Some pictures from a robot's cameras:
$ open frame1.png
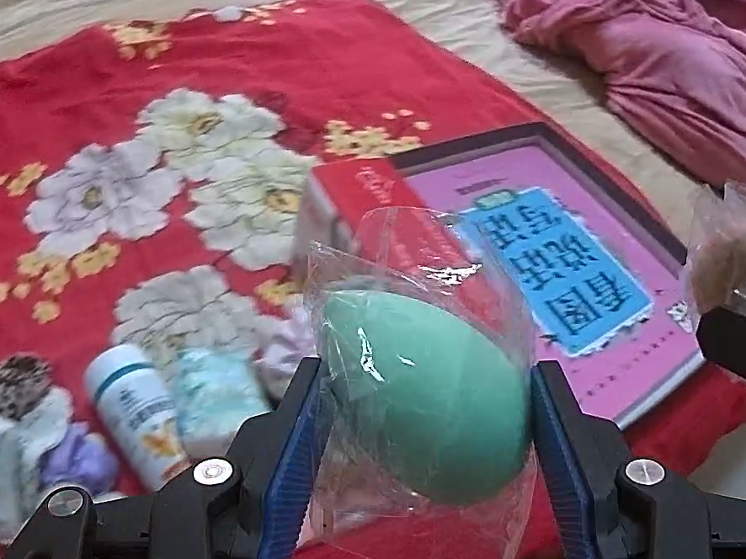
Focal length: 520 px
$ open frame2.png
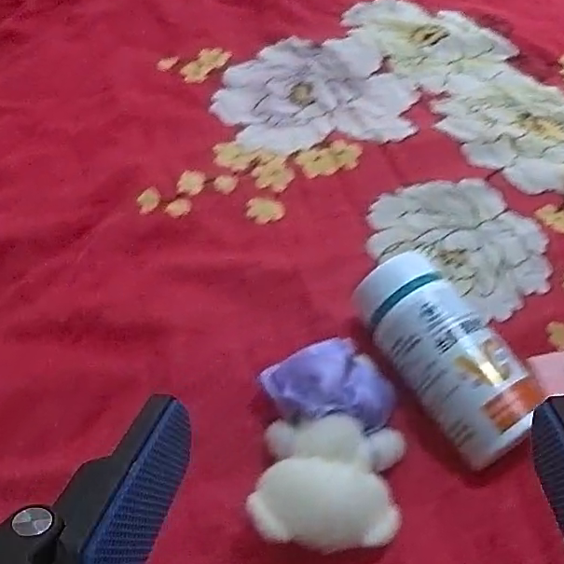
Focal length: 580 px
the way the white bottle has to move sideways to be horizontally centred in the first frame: right.
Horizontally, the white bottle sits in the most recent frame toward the right.
